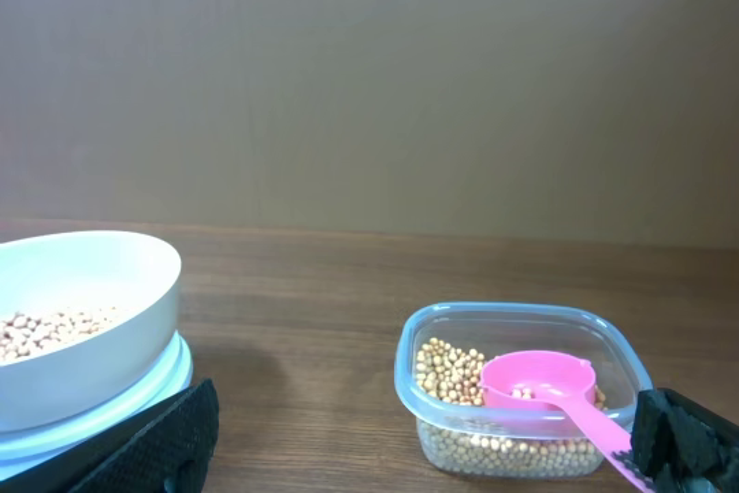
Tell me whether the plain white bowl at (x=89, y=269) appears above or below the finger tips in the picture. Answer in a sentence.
The plain white bowl at (x=89, y=269) appears above the finger tips in the picture.

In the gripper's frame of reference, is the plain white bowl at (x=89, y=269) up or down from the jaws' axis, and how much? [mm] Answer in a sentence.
The gripper should go 92 mm down.

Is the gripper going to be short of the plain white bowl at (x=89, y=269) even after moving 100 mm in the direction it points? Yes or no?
Yes

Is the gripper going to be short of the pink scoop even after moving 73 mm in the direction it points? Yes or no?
Yes

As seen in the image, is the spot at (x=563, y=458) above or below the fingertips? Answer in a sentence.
In the image, the spot at (x=563, y=458) is below the fingertips.

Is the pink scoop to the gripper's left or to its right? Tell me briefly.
Right, as far as I can tell.

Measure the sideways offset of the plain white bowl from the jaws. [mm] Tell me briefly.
278 mm left, approximately.

